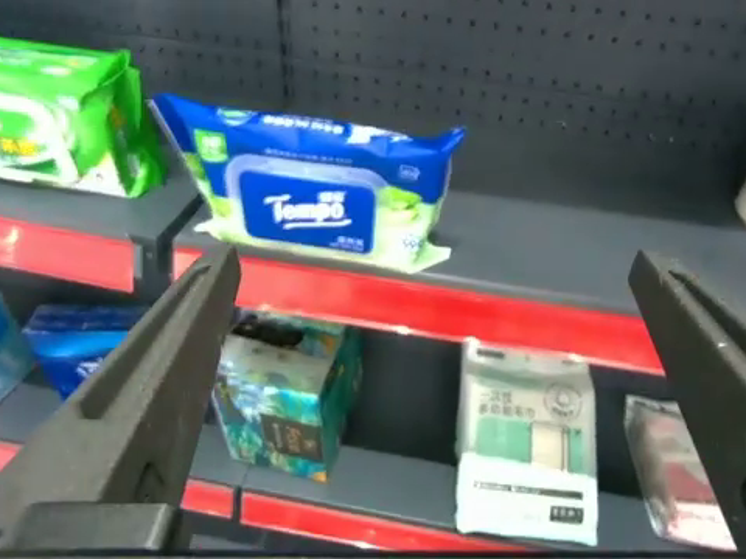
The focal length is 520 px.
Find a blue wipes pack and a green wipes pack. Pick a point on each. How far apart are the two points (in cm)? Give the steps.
Blue wipes pack: at (324, 187), depth ~ 34.1 cm
Green wipes pack: at (25, 109), depth ~ 37.1 cm
Difference across the image ~ 23.2 cm
Depth difference = 37.1 - 34.1 = 3.0 cm
Total distance = sqrt(difference across the image**2 + depth difference**2) = sqrt(23.2**2 + 3.0**2) = 23.4 cm
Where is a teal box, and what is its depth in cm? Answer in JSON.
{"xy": [285, 393], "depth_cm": 54.4}
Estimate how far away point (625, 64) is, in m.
0.542
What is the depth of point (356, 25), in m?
0.560
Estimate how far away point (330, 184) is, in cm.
34.0
